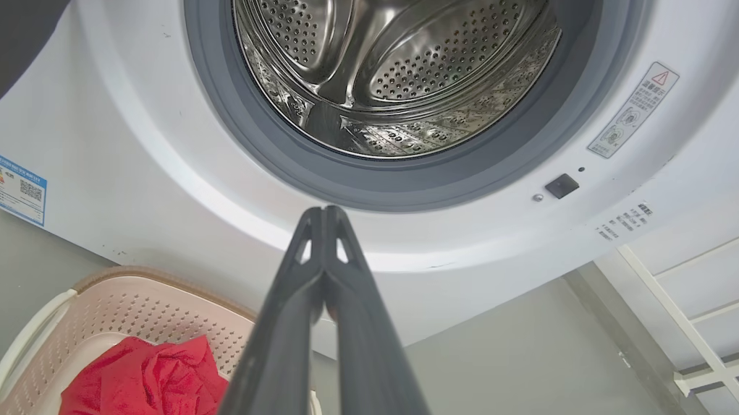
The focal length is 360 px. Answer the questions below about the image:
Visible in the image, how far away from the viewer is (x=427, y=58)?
0.673 metres

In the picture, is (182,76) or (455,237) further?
(455,237)

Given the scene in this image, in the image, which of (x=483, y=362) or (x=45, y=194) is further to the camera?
(x=483, y=362)

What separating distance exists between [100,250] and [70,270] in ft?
0.156

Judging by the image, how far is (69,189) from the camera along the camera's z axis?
1.225 ft

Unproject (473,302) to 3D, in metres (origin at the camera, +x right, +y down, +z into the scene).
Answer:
(0.129, 0.120, 0.466)

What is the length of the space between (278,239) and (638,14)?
0.378 m

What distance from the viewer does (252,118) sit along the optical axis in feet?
1.083

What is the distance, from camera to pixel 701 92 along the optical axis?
11.10 inches

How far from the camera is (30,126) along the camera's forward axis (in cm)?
31.7

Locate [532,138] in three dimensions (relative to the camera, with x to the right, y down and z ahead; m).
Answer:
(0.142, -0.061, 0.326)

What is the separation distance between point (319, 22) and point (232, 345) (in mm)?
554

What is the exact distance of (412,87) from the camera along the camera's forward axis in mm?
711

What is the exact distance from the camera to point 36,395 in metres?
0.343

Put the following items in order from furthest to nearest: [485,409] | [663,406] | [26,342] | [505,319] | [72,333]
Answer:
[663,406], [505,319], [485,409], [72,333], [26,342]

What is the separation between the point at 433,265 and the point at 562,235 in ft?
0.441

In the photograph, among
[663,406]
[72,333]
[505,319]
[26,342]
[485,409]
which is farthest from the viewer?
[663,406]

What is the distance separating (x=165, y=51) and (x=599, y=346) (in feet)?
5.151

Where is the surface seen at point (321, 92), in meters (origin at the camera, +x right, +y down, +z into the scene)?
(-0.098, -0.234, 0.716)

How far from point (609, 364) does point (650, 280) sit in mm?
556

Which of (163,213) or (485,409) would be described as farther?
(485,409)

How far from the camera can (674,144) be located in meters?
0.306

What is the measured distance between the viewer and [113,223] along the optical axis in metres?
0.409
